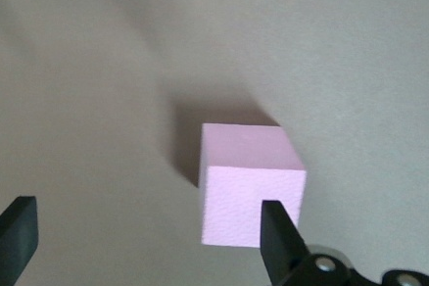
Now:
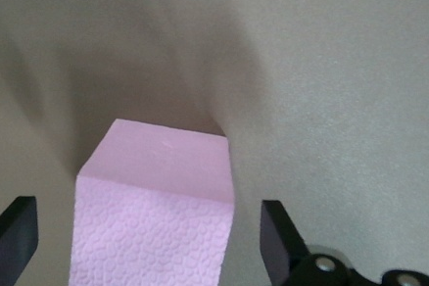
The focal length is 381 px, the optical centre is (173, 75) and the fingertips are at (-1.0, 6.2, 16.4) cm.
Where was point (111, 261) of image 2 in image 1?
[231, 214]
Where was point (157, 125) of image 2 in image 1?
[232, 124]
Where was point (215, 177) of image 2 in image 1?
[288, 156]
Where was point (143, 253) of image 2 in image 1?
[251, 207]
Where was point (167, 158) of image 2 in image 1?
[252, 146]
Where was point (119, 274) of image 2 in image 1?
[235, 223]
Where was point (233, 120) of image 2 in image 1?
[284, 115]
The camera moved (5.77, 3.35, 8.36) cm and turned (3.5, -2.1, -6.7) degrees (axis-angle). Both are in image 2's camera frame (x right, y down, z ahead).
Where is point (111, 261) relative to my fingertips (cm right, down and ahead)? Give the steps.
Match in image 1: (231, 214)
Lens distortion: small
Corrected for the turn = (231, 214) rotated by (-3.5, 2.1, 6.7) degrees = (228, 249)
Shift in x = 228 - 111 = 117 px
Pixels from centre = 228 - 173 = 55 px
Depth = (focal length * move right - pixels from centre * move ahead) / shift = (381 * 5.77 - 55 * 8.36) / 117 = (2198.37 - 459.8) / 117 = 1738.57 / 117 = 14.9 cm
Right of the camera = (x - centre x) * depth / focal length = (111 - 173) * 14.9 / 381 = -2.4 cm
Down from the camera = (y - centre y) * depth / focal length = (261 - 75) * 14.9 / 381 = 7.3 cm
Offset = (right, down, depth) - fingertips = (-2.4, 7.3, 14.9) - (-1.0, 6.2, 16.4) = (-1.4, 1.1, -1.5) cm
Would closing now pinch that exact spot? yes
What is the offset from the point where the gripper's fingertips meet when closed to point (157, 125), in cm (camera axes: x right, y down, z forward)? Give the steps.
Match in image 1: (232, 124)
Lens distortion: small
Corrected for the turn = (232, 124) rotated by (-3.5, 2.1, 6.7) degrees = (239, 156)
Shift in x = 239 - 157 = 82 px
Pixels from centre = 239 - 173 = 66 px
Depth = (focal length * move right - pixels from centre * move ahead) / shift = (381 * 5.77 - 66 * 8.36) / 82 = (2198.37 - 551.76) / 82 = 1646.61 / 82 = 20.1 cm
Right of the camera = (x - centre x) * depth / focal length = (157 - 173) * 20.1 / 381 = -0.8 cm
Down from the camera = (y - centre y) * depth / focal length = (125 - 75) * 20.1 / 381 = 2.6 cm
Offset = (right, down, depth) - fingertips = (-0.8, 2.6, 20.1) - (-1.0, 6.2, 16.4) = (0.2, -3.6, 3.7) cm
Would closing now pinch that exact spot? no
